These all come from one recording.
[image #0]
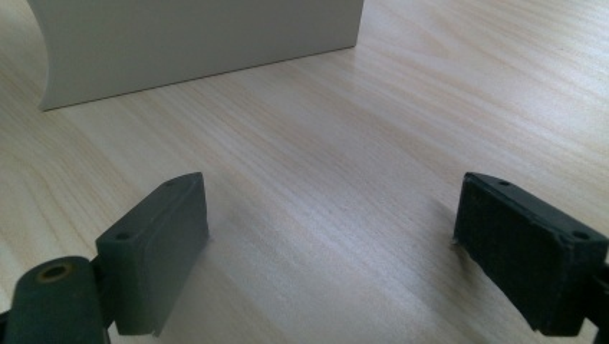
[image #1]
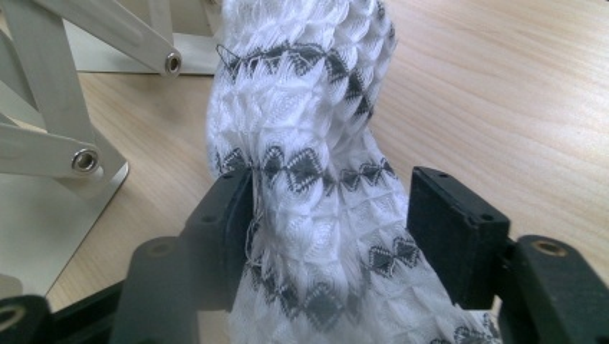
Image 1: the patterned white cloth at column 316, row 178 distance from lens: 7.9 centimetres.
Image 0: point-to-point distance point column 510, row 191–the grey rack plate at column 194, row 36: 13.1 centimetres.
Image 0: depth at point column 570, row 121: 13.4 centimetres.
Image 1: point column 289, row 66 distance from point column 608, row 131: 17.5 centimetres.
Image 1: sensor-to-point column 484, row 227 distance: 6.6 centimetres.
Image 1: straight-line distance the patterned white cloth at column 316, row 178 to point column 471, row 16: 20.1 centimetres.
